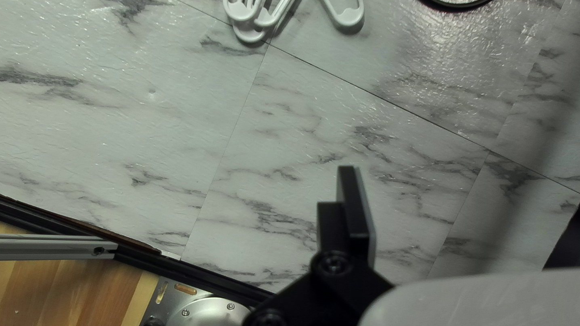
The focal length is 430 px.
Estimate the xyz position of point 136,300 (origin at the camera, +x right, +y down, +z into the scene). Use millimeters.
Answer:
(-191, 171, 528)

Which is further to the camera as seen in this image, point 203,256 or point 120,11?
point 203,256

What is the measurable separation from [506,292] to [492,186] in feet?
1.77

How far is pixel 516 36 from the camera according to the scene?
1.744 feet

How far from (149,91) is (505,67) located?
0.43 metres

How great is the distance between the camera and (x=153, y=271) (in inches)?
20.31

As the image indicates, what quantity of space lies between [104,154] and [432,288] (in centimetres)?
48.4

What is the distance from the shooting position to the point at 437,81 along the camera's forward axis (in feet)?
1.73

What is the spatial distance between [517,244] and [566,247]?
10.2 cm

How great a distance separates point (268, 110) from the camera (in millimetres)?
509

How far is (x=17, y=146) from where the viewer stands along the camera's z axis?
0.48m

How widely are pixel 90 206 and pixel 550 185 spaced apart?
588 mm

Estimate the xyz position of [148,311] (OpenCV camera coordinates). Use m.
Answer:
(-0.177, 0.186, 0.531)

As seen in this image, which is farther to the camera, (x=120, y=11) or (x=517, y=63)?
(x=517, y=63)

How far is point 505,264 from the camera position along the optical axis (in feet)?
1.91

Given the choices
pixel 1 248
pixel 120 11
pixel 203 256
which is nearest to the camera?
pixel 1 248

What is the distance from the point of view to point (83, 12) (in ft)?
1.54

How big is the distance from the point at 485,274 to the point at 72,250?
1.710 ft

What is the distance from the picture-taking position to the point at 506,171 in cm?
56.0

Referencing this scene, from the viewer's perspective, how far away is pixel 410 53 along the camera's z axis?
0.52m

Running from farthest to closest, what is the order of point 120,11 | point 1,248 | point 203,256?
point 203,256 → point 120,11 → point 1,248

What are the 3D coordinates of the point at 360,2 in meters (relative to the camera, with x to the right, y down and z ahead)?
(0.081, -0.184, 0.499)
